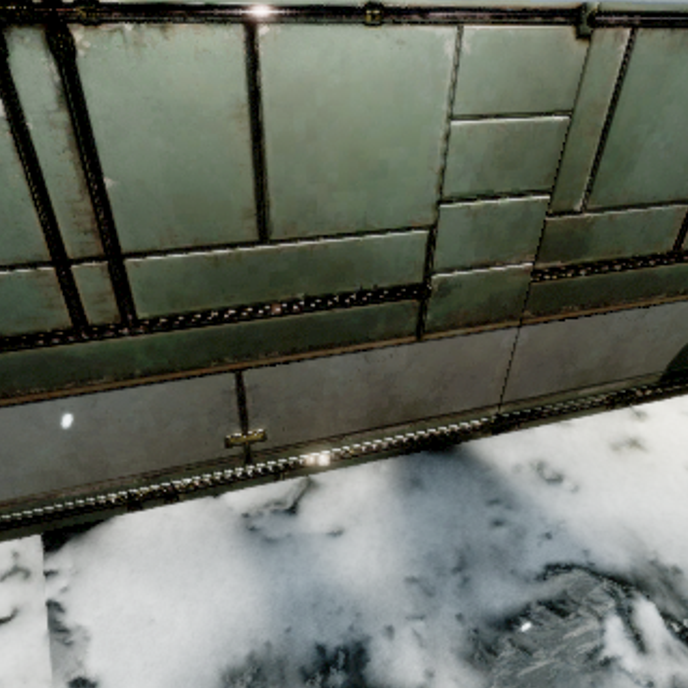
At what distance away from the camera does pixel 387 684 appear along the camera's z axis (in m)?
3.50

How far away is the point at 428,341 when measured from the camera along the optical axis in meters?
4.32

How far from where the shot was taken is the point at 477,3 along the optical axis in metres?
3.17

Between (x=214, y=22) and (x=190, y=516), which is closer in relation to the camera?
(x=214, y=22)

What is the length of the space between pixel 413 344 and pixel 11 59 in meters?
2.40

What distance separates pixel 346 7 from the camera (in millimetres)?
3051

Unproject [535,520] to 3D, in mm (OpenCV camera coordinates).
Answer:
(1323, 1218, 4491)

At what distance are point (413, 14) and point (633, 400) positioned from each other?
353 cm

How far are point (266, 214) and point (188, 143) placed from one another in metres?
0.48

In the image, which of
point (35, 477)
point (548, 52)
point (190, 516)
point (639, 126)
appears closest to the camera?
point (548, 52)

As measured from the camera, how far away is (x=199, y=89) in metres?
3.10

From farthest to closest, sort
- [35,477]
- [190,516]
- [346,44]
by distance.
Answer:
[190,516], [35,477], [346,44]

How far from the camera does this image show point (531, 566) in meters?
4.15

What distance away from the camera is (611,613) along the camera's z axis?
339cm

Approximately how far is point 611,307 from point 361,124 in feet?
7.41

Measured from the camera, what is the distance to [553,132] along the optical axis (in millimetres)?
3657

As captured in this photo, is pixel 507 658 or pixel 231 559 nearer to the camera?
pixel 507 658

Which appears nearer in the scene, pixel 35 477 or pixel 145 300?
pixel 145 300

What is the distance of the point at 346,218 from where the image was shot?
11.9 feet

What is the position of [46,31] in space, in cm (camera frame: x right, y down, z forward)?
(-105, -111, 285)

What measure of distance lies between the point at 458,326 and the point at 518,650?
1.96 meters

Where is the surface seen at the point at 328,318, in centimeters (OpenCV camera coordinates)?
(-6, -12, 399)

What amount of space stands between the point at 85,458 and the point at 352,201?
2119 millimetres
